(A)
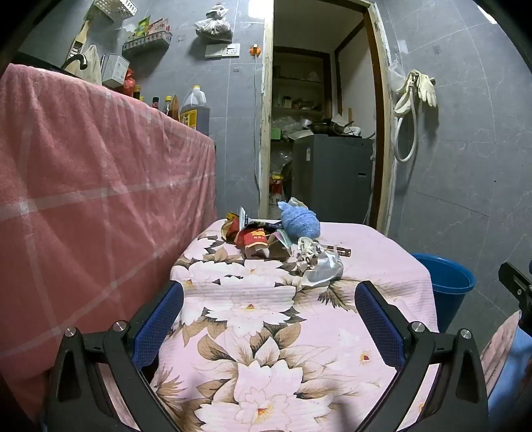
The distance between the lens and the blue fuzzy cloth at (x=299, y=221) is 390 millimetres.
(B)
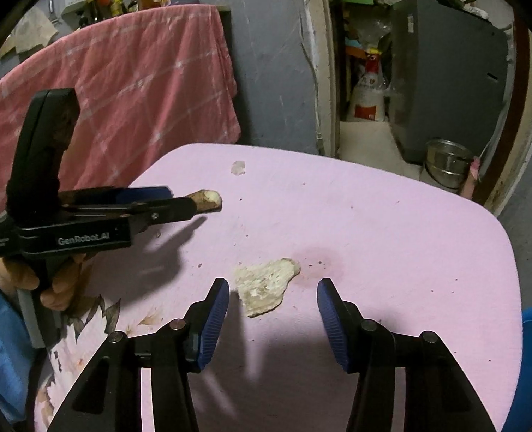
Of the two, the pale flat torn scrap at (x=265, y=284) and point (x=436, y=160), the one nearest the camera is the pale flat torn scrap at (x=265, y=284).
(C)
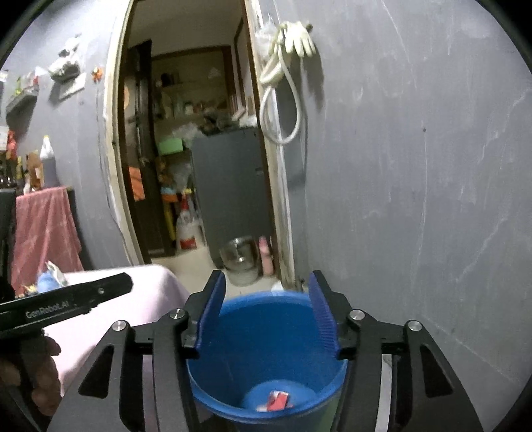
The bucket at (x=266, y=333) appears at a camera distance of 383 millimetres.
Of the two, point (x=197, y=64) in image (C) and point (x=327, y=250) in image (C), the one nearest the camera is point (x=327, y=250) in image (C).
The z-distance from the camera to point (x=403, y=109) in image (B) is 827 millimetres.
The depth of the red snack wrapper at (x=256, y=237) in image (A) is 334 millimetres.
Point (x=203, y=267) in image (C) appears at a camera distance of 1378 millimetres.
